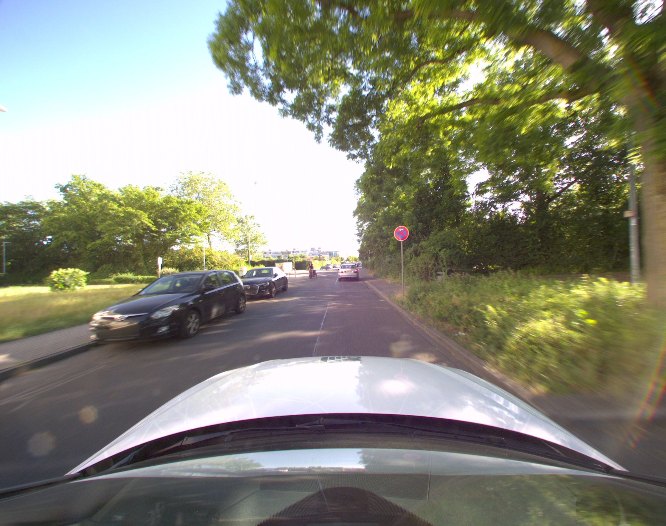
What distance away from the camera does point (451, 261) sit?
14270 millimetres

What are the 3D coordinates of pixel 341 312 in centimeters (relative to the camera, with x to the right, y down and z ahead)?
(13, 154, 760)

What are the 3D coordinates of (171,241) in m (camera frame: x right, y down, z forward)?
(-19.13, -2.25, 28.72)

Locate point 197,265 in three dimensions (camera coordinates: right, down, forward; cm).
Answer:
(-1622, 44, 2885)

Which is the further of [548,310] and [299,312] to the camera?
[299,312]

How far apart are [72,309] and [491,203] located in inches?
782

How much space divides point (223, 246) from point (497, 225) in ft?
113

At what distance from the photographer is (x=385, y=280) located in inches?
761

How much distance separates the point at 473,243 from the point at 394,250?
513 centimetres

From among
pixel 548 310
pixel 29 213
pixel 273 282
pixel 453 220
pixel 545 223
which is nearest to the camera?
pixel 548 310

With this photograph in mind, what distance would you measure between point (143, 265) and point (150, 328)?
30.4m

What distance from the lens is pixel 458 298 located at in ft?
18.4

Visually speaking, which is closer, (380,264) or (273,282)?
(273,282)

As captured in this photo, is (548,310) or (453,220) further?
(453,220)

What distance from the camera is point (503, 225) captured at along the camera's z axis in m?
15.2

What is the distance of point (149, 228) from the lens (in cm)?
2667

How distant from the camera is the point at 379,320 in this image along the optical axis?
6499 mm

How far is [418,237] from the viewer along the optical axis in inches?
814

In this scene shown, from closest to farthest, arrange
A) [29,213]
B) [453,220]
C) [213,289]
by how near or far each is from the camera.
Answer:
1. [213,289]
2. [453,220]
3. [29,213]

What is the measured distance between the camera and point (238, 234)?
39495 millimetres

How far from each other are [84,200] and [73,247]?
997 centimetres

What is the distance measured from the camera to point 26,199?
29.9 m

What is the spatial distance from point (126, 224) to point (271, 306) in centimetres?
2568
